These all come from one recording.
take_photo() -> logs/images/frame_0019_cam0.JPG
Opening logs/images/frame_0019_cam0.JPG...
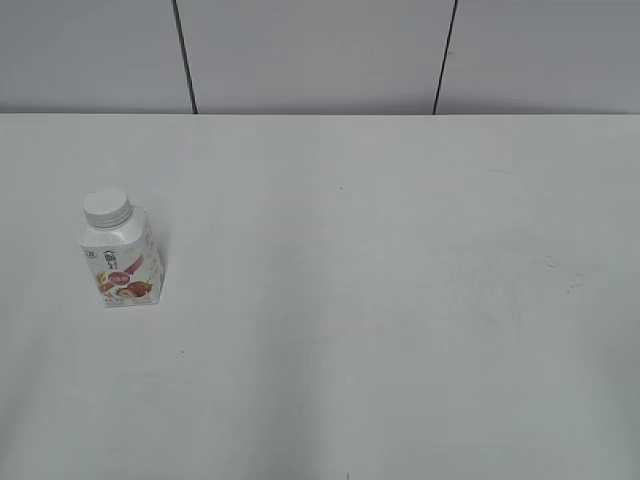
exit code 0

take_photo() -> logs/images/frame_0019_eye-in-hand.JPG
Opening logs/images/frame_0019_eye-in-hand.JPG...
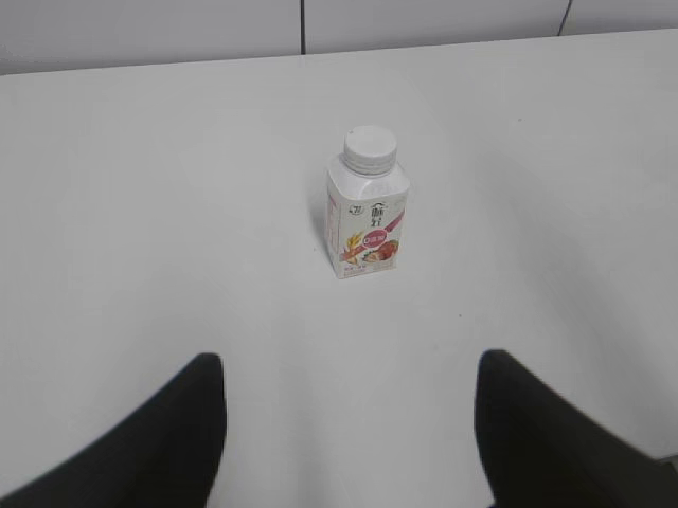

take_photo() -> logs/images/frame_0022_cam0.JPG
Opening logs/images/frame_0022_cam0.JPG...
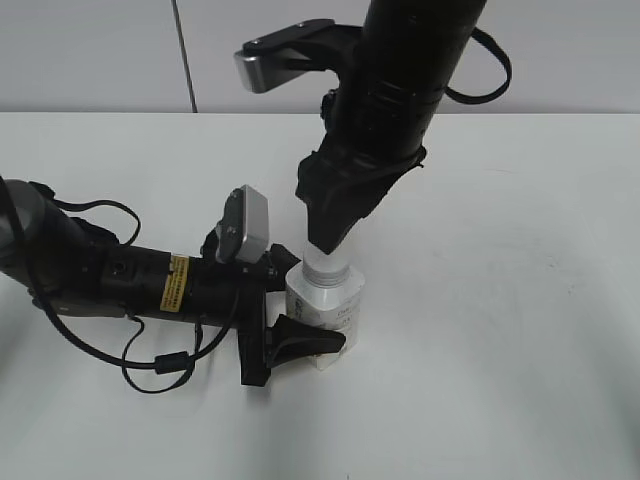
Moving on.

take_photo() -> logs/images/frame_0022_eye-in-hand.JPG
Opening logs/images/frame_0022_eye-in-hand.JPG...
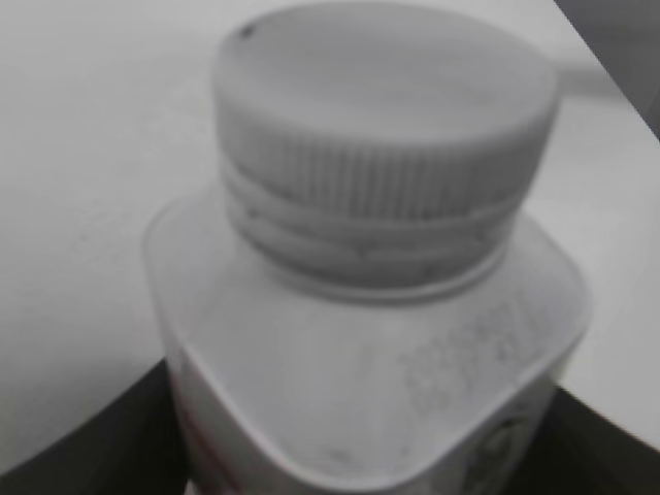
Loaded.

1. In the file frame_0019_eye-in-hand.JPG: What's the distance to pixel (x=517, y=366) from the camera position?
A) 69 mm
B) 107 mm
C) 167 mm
B
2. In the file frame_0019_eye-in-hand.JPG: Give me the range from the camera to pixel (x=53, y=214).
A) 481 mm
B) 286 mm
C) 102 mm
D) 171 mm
A
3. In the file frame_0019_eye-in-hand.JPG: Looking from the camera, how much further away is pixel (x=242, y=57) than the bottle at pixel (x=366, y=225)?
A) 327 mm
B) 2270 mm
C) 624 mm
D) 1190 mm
A
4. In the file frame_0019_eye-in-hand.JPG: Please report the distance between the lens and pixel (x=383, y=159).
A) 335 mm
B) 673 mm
A
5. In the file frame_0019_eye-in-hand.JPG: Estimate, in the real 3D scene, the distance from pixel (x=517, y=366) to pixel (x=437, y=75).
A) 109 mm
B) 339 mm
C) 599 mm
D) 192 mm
C
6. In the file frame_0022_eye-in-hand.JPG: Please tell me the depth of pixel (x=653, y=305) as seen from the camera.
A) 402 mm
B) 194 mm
B
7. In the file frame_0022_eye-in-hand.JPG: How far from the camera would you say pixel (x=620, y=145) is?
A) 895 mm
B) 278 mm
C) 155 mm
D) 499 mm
B
